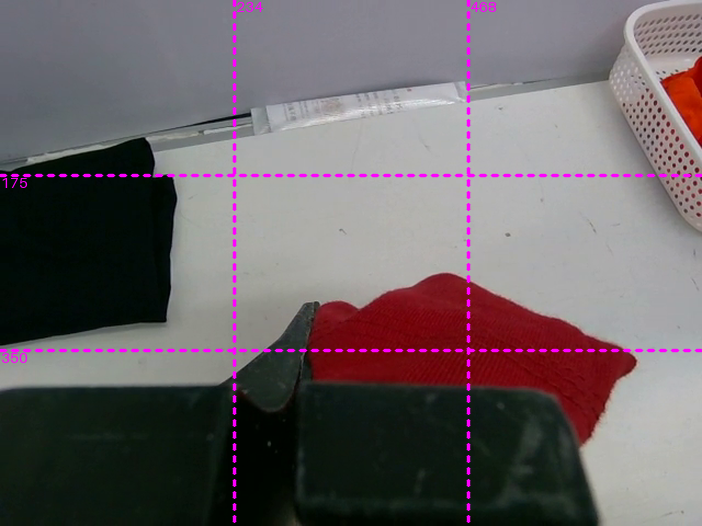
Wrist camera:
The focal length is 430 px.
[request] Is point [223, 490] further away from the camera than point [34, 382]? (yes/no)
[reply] no
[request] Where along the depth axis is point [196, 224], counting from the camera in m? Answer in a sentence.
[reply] The camera is 0.531 meters from point [196, 224].
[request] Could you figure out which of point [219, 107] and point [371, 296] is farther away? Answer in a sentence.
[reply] My answer is point [219, 107].
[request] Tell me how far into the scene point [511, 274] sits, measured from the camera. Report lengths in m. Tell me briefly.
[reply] Around 0.513 meters.
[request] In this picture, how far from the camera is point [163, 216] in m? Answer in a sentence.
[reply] Point [163, 216] sits about 0.519 meters away.
